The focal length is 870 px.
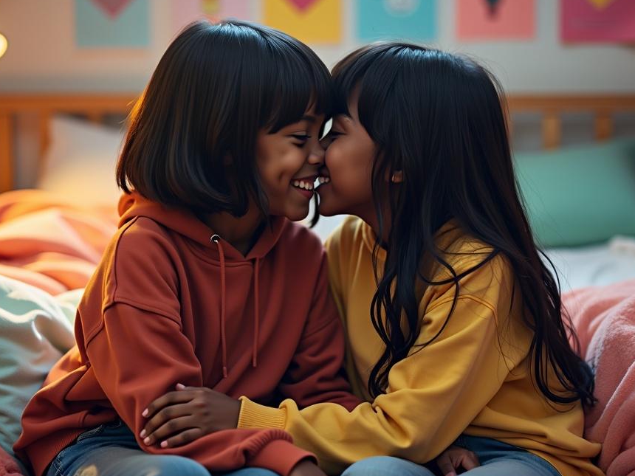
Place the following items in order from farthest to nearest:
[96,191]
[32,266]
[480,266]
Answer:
[96,191]
[32,266]
[480,266]

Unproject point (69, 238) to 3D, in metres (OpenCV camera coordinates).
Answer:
(-0.50, 0.00, 1.73)

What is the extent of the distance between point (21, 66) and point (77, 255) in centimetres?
112

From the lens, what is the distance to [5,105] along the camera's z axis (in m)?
2.51

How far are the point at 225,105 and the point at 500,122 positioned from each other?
1.31 ft

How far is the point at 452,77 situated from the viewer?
123cm

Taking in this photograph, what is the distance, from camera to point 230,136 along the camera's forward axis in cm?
117

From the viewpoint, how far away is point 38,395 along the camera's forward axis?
1.14 meters

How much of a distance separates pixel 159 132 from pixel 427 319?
440mm

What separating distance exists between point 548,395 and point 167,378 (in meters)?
0.51

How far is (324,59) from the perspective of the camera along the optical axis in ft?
8.44

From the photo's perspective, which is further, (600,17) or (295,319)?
(600,17)

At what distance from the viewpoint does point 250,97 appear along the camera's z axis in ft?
3.83

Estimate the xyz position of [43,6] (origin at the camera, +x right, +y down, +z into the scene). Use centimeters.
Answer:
(-81, -69, 256)

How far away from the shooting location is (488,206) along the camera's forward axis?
3.97 ft

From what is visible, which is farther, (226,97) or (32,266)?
(32,266)

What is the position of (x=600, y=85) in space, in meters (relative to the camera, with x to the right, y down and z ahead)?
(0.85, -0.46, 2.59)

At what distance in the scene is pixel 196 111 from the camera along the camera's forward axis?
1.17 m

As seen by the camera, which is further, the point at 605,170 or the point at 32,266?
the point at 605,170

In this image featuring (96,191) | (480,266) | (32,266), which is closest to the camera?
(480,266)

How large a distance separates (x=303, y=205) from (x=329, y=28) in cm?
143

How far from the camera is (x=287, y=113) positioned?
1186 mm

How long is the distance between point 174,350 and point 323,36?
1.66m
